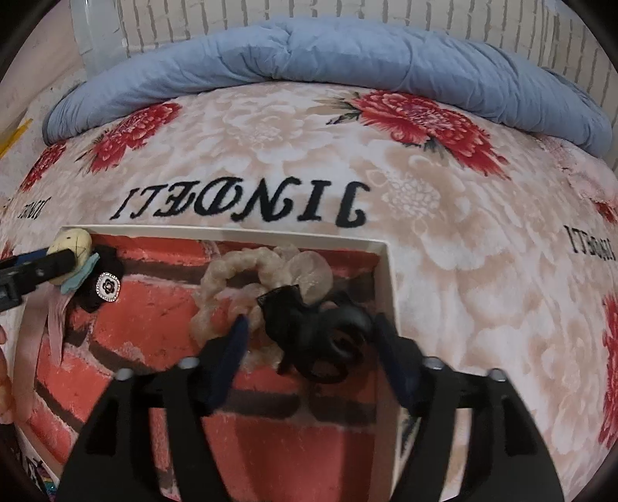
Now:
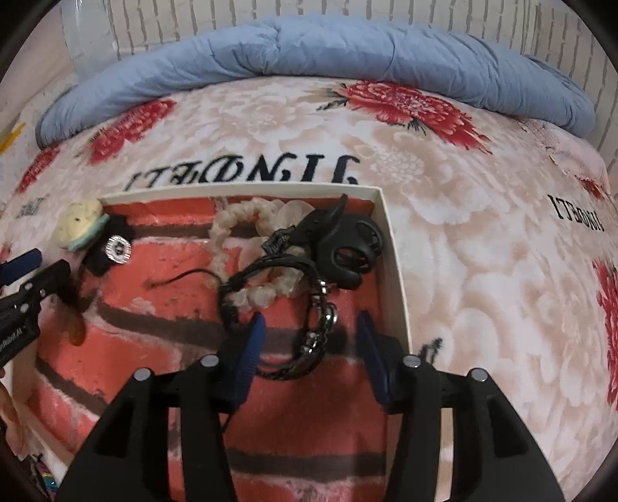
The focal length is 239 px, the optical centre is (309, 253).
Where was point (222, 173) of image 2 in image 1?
[219, 199]
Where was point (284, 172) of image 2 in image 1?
[286, 201]
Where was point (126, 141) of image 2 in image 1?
[127, 148]
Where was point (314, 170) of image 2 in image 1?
[319, 200]
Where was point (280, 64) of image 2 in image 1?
[290, 70]
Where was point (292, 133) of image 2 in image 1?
[298, 153]
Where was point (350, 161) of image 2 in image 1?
[359, 189]
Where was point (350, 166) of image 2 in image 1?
[360, 195]
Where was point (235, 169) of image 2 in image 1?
[233, 195]
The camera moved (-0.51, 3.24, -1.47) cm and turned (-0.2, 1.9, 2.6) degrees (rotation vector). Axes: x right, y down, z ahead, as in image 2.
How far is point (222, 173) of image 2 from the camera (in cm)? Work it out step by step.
Same point in image 1: (219, 199)
Lens distortion: too large to triangulate
Estimated depth ≈ 21.3 cm
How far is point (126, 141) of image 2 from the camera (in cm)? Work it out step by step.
Same point in image 1: (127, 148)
Lens distortion: too large to triangulate
Estimated depth ≈ 29.9 cm
